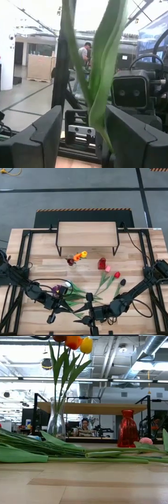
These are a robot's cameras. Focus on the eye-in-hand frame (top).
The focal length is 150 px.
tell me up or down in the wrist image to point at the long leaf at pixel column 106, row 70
Up.
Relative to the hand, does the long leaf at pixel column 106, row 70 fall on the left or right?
Right.
